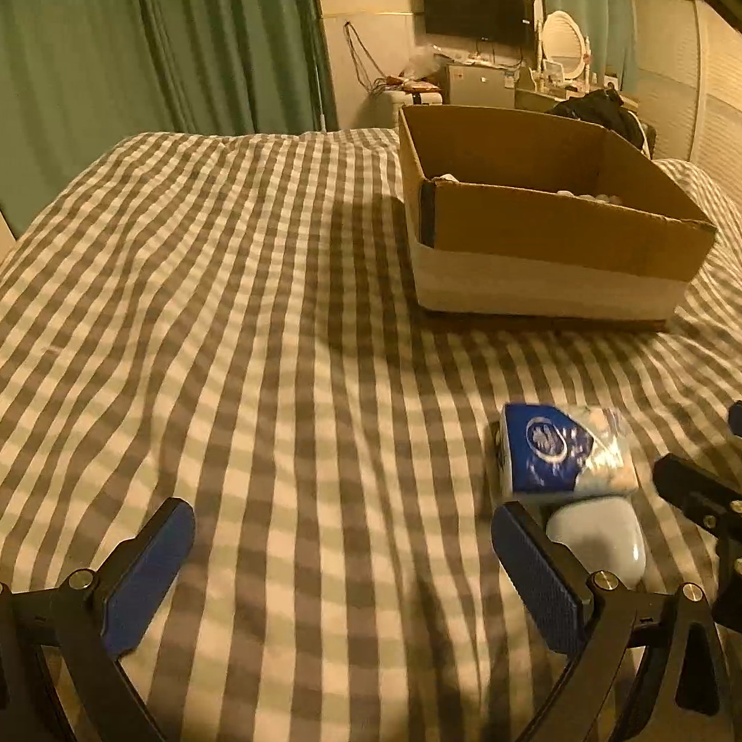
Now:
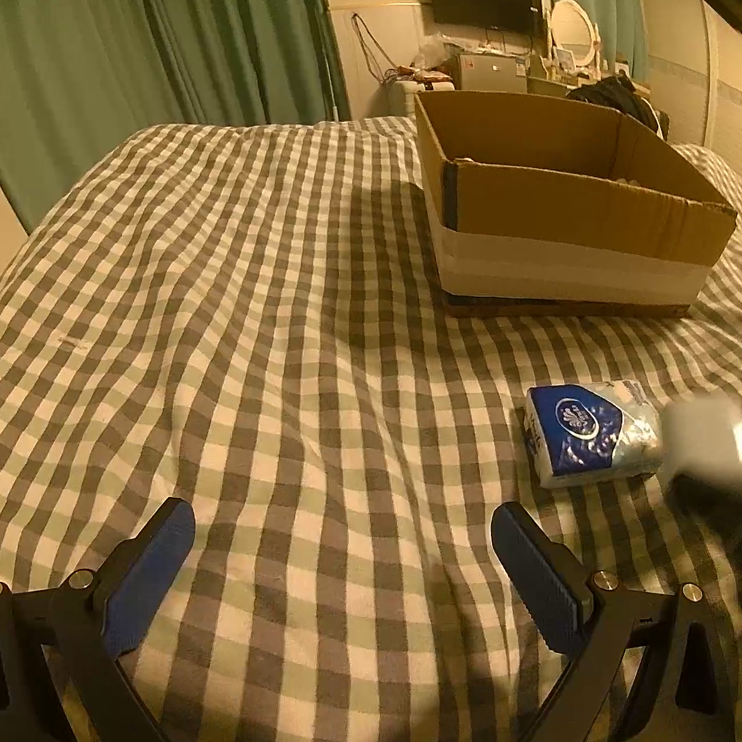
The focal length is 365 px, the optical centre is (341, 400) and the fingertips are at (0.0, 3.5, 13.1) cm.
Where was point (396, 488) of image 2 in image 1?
[370, 501]
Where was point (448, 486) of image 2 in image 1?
[422, 498]
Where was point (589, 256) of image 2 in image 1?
[564, 272]
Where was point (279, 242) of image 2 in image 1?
[260, 254]
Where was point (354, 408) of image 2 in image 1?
[330, 418]
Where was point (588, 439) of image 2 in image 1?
[554, 461]
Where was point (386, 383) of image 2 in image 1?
[363, 391]
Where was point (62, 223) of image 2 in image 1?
[48, 230]
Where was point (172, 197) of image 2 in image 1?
[156, 206]
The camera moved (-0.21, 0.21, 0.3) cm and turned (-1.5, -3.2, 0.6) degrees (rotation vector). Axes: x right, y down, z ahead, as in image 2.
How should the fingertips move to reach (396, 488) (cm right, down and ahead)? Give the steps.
In image 1: (370, 501)
Lens distortion: small
Without the rotation = (370, 501) rotated by (1.5, 3.2, -0.6) degrees = (391, 491)
Parallax in x = 391 - 396 = -5 px, too small to triangulate
Depth by eye ~ 14.5 cm
Right of the camera = (x - centre x) * depth / focal length = (396 - 341) * 14.5 / 365 = 2.2 cm
Down from the camera = (y - centre y) * depth / focal length = (488 - 400) * 14.5 / 365 = 3.5 cm
From the fingertips = (right, down, depth) - fingertips = (2.2, 3.5, 14.5) - (0.0, 3.5, 13.1) = (2.2, 0.0, 1.4) cm
Is that point where the fingertips would close? maybe
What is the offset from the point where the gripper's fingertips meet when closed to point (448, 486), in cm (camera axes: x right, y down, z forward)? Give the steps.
In image 1: (422, 498)
Lens distortion: small
Without the rotation = (422, 498) rotated by (1.5, 3.2, -0.6) degrees = (444, 488)
Parallax in x = 444 - 448 = -4 px, too small to triangulate
Depth by eye ~ 16.1 cm
Right of the camera ~ 4.9 cm
Down from the camera ~ 4.0 cm
From the fingertips = (right, down, depth) - fingertips = (4.9, 4.0, 16.1) - (0.0, 3.5, 13.1) = (4.9, 0.5, 3.0) cm
Is that point where the fingertips would close? no
